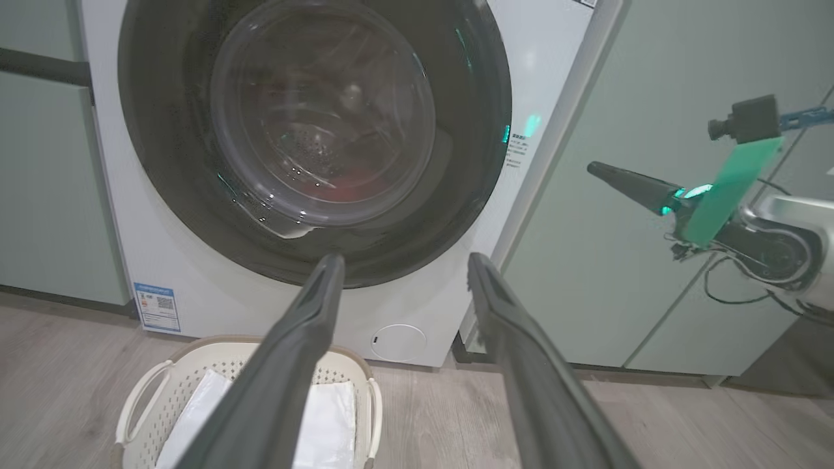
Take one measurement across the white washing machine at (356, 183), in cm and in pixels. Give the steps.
Physical size ≈ 61.6 cm
Endpoints: (107, 183), (522, 183)
Apparent size = 522 - 107 = 415 px
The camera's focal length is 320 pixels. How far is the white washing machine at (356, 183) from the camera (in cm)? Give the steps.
Depth = focal length × physical size / apparent size = 320 × 61.6 / 415 = 47.5 cm
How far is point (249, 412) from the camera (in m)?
0.058
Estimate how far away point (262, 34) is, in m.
0.393
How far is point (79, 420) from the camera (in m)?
0.469
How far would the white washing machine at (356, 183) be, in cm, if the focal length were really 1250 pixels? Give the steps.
Depth = focal length × physical size / apparent size = 1250 × 61.6 / 415 = 185.5 cm
